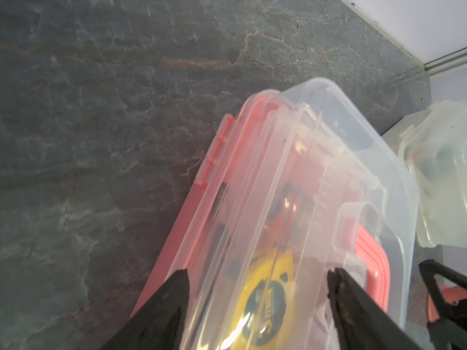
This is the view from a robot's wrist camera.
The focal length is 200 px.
| left/right shift for the lid seen at (x=448, y=150) | Right: 9 inches |
| the lid seen at (x=448, y=150) forward offset from the jaw tips along the gripper's pointing direction | 7 inches |
